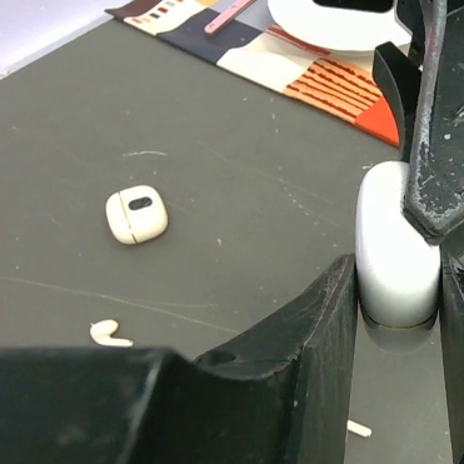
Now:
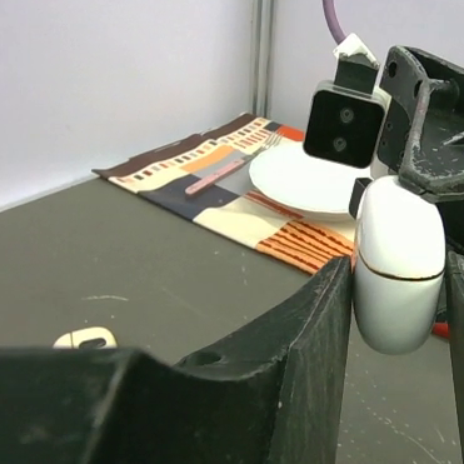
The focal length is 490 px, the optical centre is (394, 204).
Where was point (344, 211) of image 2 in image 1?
[373, 47]
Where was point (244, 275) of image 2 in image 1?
[275, 123]
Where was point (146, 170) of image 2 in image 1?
[161, 6]
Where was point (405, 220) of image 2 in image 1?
moved
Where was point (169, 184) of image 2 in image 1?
[187, 22]
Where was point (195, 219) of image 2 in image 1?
[219, 62]
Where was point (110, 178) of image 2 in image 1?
[125, 18]
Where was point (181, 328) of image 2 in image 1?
[221, 181]
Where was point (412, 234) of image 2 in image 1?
moved
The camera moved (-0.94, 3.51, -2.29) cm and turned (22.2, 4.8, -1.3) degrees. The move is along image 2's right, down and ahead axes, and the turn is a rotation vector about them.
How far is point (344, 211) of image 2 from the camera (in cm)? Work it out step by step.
Same point in image 1: (373, 47)
Lens distortion: small
Without the rotation = (373, 47) rotated by (-22.2, -4.8, 1.3) degrees = (334, 241)
Shift in y = 241 - 211 = 30 px
Pixels from centre = 241 - 204 = 37 px
Depth = (focal length × move down - pixels from centre × move ahead) / shift = (490 × 3.51 - 37 × (-2.29)) / 30 = (1719.9 - (-84.73)) / 30 = 1804.63 / 30 = 60.2 cm
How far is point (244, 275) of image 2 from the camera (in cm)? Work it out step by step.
Same point in image 1: (275, 123)
Lens distortion: small
Without the rotation = (275, 123) rotated by (-22.2, -4.8, 1.3) degrees = (228, 313)
Shift in y = 313 - 275 = 38 px
Pixels from centre = 313 - 204 = 109 px
Depth = (focal length × move down - pixels from centre × move ahead) / shift = (490 × 3.51 - 109 × (-2.29)) / 38 = (1719.9 - (-249.61)) / 38 = 1969.51 / 38 = 51.8 cm
